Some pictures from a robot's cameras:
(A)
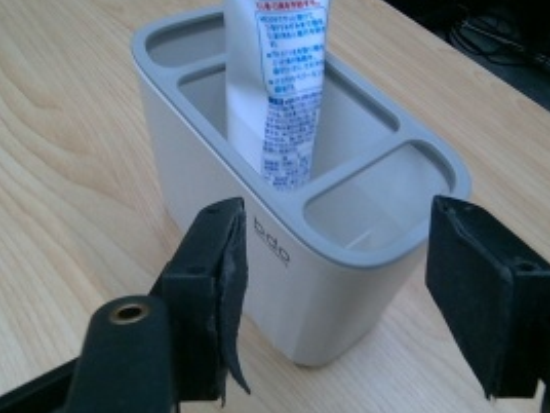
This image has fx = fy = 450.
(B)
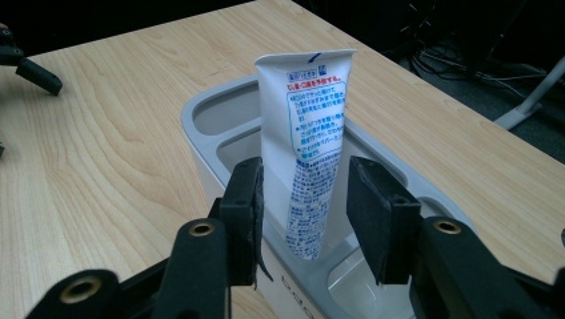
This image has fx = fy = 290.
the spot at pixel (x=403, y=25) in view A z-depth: 17 inches
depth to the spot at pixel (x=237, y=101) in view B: 7 inches
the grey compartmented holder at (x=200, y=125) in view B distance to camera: 6 inches
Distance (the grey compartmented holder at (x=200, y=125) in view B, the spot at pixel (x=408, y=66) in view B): 66 inches
